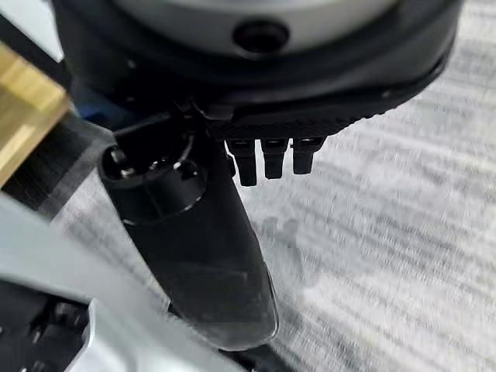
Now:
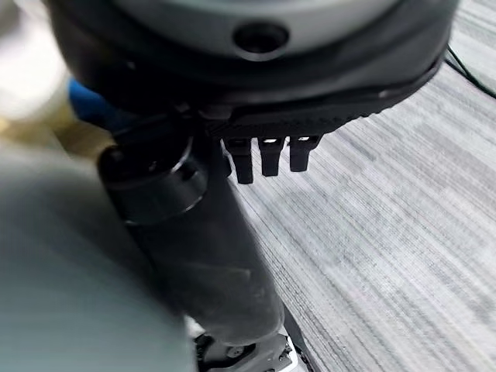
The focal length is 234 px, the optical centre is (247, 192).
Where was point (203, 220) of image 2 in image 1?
on the gripper
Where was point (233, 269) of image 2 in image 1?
on the gripper
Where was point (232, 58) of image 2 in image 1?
on the gripper
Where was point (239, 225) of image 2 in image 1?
on the gripper
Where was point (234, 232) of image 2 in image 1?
on the gripper
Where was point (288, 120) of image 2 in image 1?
on the gripper
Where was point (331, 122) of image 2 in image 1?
on the gripper
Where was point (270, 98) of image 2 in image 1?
on the gripper
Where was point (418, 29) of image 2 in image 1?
on the gripper
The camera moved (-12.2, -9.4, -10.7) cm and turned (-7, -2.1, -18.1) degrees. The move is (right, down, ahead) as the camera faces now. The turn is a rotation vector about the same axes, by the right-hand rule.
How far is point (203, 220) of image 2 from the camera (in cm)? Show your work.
In image 1: it moves with the camera, so can't triangulate
Depth ≈ 6.4 cm
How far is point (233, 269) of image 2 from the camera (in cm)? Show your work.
In image 1: it moves with the camera, so can't triangulate
Depth ≈ 7.7 cm
